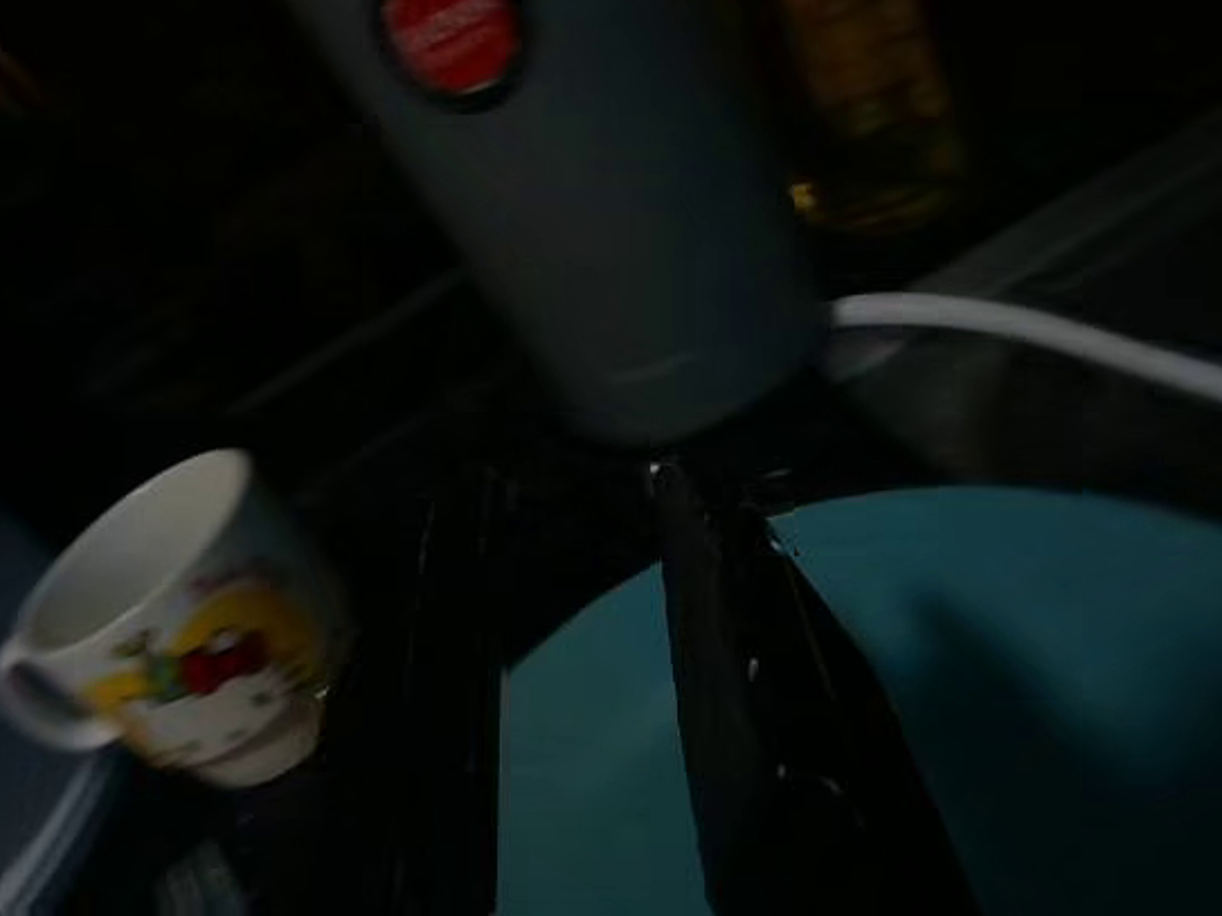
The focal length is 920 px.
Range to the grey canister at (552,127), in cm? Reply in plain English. In camera coordinates, the grey canister at (552,127) has a depth of 26.2 cm.
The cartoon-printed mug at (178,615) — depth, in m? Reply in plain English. The camera sees the cartoon-printed mug at (178,615) at a depth of 0.259 m.
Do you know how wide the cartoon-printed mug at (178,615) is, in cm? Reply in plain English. The cartoon-printed mug at (178,615) measures 11.4 cm across.
